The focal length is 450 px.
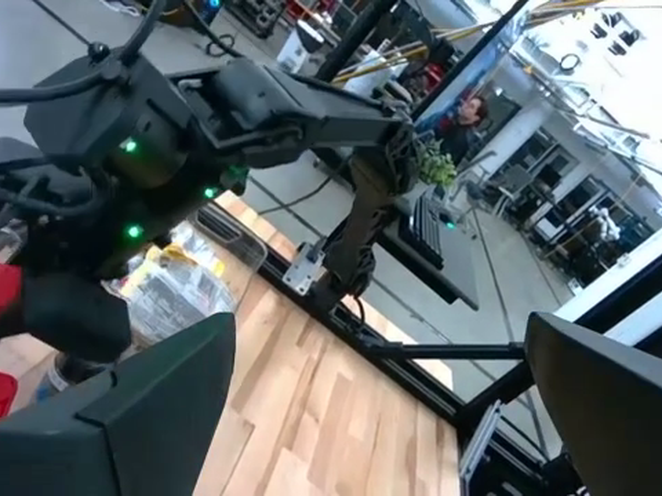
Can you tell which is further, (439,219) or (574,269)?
(574,269)

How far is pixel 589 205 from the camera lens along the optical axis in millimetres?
5018

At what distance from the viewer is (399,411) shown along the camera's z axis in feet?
2.54

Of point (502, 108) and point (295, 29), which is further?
point (295, 29)

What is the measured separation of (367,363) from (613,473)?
0.76 meters

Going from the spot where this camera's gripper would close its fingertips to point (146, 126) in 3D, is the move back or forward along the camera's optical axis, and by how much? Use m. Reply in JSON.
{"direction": "forward", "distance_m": 0.148}

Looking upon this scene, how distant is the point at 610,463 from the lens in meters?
0.08

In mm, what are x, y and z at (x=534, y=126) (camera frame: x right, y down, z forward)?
(2279, -1366, 4925)

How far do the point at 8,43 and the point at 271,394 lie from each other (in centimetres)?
290.0

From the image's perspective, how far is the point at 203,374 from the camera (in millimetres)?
87

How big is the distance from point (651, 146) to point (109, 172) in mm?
5650

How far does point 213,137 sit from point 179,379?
0.790ft

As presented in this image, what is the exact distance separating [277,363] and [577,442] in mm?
612

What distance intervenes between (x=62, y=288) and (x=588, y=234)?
582.2cm

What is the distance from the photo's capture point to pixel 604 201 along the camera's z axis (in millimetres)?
4948

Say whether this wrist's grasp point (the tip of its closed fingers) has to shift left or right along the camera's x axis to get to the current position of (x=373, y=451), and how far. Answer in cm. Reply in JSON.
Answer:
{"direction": "right", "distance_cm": 5.0}

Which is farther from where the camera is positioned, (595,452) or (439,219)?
(439,219)

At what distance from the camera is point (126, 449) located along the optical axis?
0.06 m

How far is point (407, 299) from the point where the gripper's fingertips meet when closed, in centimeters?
316.8

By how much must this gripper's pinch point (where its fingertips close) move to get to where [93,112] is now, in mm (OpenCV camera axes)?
(-142, -93, 135)

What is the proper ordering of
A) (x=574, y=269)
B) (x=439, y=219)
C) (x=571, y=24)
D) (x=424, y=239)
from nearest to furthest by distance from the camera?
(x=424, y=239) → (x=439, y=219) → (x=571, y=24) → (x=574, y=269)

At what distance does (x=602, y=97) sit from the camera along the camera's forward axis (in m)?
4.58

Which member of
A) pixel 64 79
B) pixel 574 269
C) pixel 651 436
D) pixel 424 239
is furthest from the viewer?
pixel 574 269

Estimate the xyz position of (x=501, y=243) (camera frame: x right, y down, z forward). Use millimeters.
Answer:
(2026, -56, 5245)

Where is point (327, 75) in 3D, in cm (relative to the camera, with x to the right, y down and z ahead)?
(-0.9, -46.7, 121.1)

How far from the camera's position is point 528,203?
522.9 centimetres

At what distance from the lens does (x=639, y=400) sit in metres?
0.07
